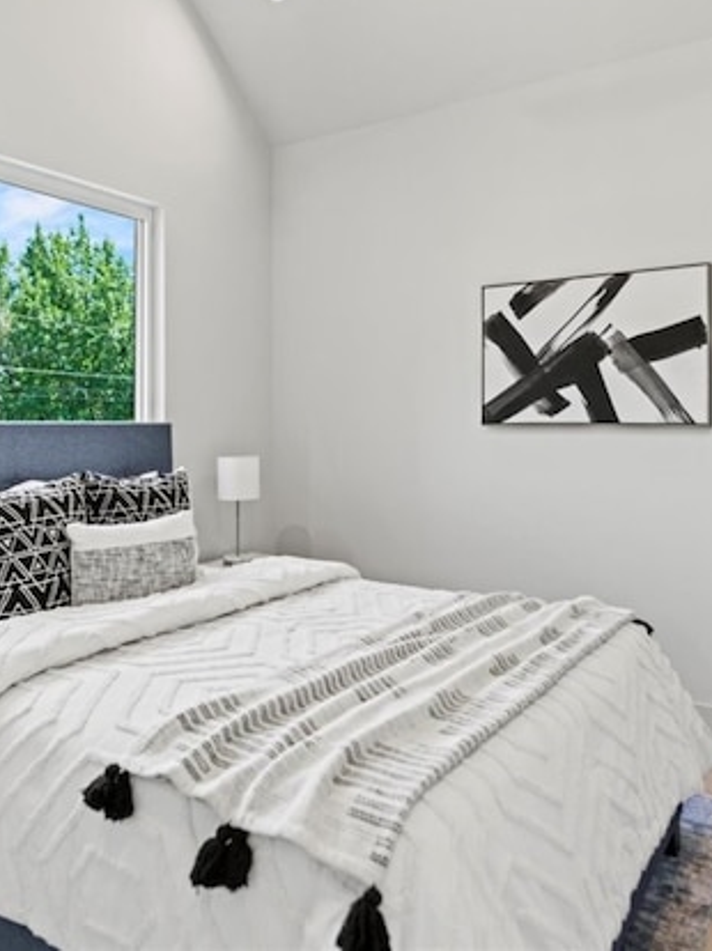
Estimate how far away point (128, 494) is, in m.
2.993
